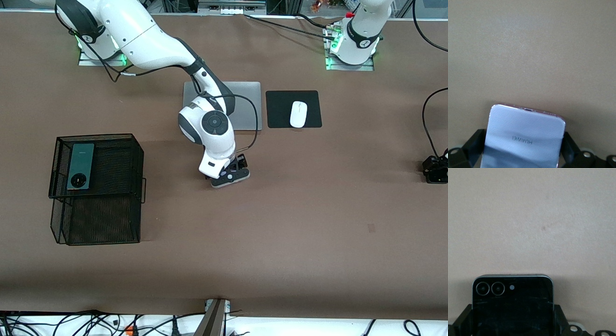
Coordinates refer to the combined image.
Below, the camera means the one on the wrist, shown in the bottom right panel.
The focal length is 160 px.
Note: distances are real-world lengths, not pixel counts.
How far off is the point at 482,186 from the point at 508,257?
0.253 feet

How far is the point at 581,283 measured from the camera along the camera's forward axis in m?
0.15

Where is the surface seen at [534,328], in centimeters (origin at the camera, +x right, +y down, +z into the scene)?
(0.2, 6.4, 13.2)

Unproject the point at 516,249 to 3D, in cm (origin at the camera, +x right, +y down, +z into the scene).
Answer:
(-1.5, -0.3, 15.5)

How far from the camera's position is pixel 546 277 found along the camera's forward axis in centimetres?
13.7

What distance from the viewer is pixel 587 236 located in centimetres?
15.5

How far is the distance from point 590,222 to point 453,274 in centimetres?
14.5

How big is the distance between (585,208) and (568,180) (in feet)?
0.11

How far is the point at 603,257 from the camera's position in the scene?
0.15 meters

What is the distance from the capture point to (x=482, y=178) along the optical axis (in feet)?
0.52

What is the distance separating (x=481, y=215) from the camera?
0.16 m

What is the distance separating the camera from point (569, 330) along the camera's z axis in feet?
0.36

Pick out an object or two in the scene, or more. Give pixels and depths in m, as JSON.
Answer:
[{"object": "small black phone", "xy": [513, 303], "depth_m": 0.133}]

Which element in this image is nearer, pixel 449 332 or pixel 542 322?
pixel 449 332

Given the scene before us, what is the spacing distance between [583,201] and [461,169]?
130 mm

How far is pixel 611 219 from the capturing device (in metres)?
0.15

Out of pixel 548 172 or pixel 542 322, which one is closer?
pixel 542 322
